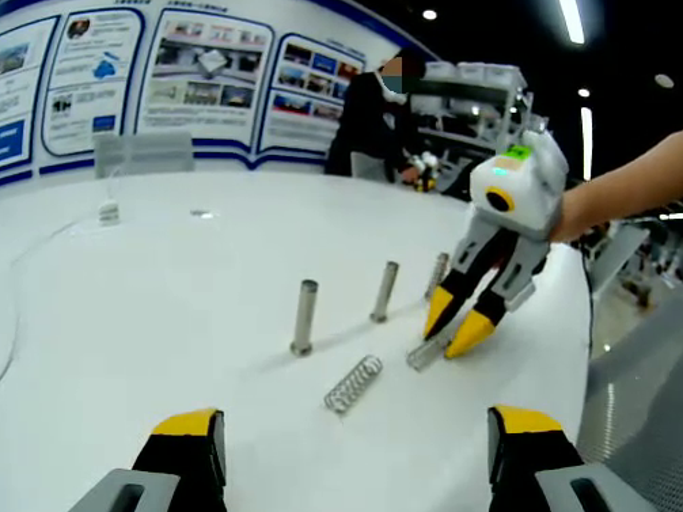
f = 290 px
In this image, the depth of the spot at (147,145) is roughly 82.7 centimetres.
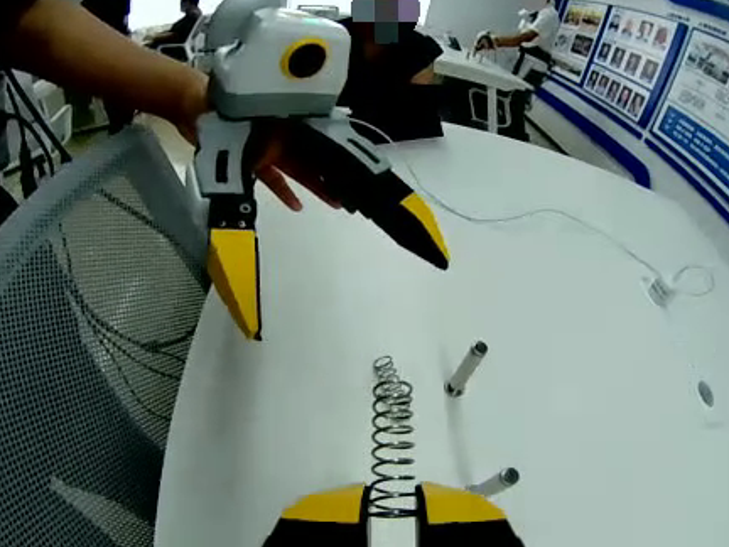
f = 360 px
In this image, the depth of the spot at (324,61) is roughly 17.5 centimetres.
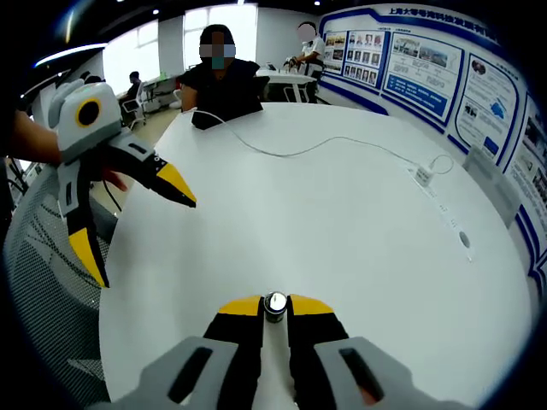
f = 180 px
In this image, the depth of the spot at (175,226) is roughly 20.2 centimetres.
